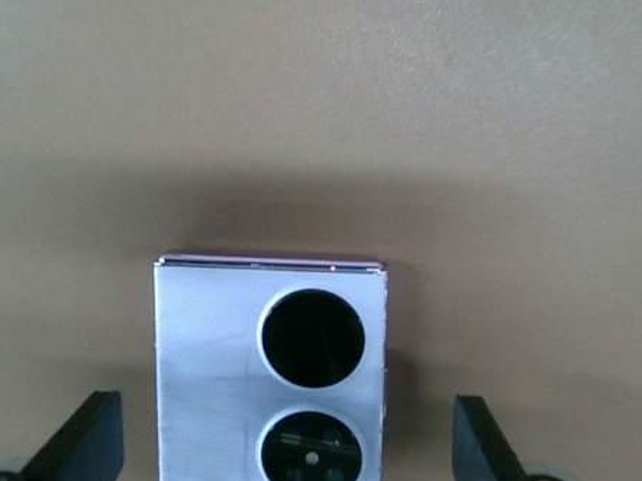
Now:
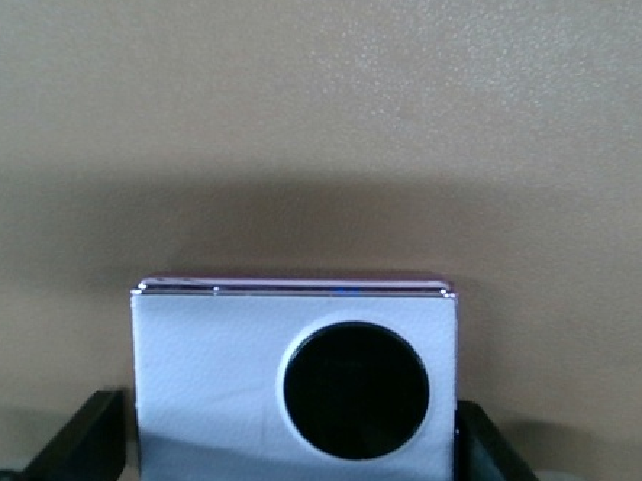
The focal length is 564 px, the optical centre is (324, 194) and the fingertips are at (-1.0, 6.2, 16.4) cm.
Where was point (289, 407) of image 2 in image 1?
[265, 349]
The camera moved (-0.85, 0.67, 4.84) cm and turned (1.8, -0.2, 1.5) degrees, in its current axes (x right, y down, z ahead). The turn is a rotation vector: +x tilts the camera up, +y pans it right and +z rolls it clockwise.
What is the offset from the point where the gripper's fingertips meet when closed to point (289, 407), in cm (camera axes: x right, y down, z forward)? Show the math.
Same point in image 1: (265, 349)
Lens distortion: small
With the camera's turn undone = (265, 349) rotated by (-1.8, 0.2, -1.5) degrees = (271, 370)
Shift in y = 370 − 407 = -37 px
Pixels from centre = 370 − 194 = 176 px
Depth = (focal length × move down − pixels from centre × move ahead) / shift = (564 × 0.67 − 176 × 4.84) / (-37) = (377.88 − 851.84) / (-37) = -473.96 / (-37) = 12.8 cm
Right of the camera = (x − centre x) × depth / focal length = (289 − 324) × 12.8 / 564 = -0.8 cm
Down from the camera = (y − centre y) × depth / focal length = (407 − 194) × 12.8 / 564 = 4.8 cm
Offset = (right, down, depth) − fingertips = (-0.8, 4.8, 12.8) − (-1.0, 6.2, 16.4) = (0.2, -1.4, -3.6) cm
Between the fingers? maybe
